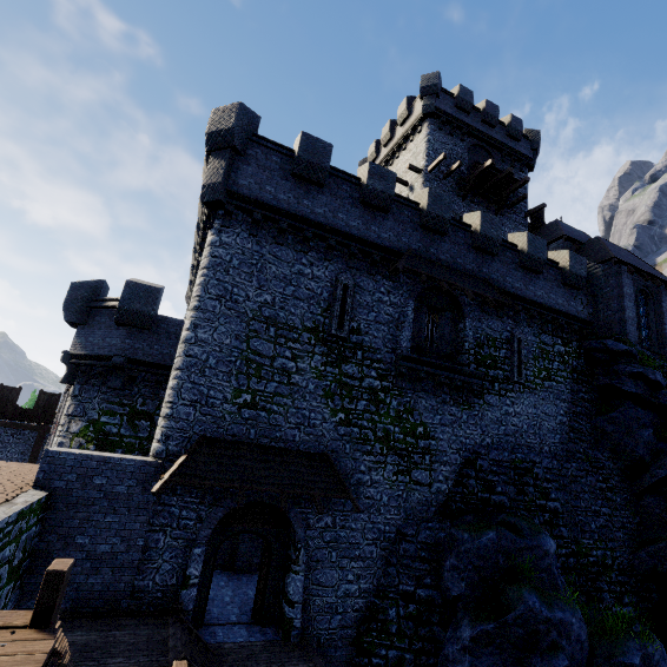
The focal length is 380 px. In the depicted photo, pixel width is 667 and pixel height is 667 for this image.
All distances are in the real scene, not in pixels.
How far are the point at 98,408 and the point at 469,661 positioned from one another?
15681mm

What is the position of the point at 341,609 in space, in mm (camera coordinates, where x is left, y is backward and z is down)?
(-248, -12402, 9115)

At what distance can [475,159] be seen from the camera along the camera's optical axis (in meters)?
28.6

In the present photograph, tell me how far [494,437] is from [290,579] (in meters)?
10.0

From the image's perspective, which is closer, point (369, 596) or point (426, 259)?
point (369, 596)

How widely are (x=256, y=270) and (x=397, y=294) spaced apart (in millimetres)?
6011

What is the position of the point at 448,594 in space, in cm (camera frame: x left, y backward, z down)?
(-372, -1213, 845)

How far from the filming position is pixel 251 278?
1365cm

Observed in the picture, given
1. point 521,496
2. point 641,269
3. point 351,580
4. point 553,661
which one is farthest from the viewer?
point 641,269

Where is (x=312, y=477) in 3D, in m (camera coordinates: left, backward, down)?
(0.69, -12.45, 4.76)

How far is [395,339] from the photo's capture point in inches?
610

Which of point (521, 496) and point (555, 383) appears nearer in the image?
point (521, 496)

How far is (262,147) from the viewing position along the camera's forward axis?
1451 cm

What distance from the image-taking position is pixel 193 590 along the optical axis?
10.7 m

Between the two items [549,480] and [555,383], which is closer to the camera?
[549,480]

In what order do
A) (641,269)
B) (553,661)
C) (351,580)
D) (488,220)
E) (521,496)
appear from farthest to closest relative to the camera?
(641,269)
(488,220)
(521,496)
(351,580)
(553,661)

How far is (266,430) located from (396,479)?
5331mm

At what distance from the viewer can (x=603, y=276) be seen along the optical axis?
2273 cm

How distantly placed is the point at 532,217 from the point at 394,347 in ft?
76.8

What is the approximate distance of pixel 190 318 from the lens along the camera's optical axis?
12.8 m

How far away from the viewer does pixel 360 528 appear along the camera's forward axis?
43.4ft

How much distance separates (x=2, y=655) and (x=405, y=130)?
3321 centimetres

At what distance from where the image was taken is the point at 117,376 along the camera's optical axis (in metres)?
15.4
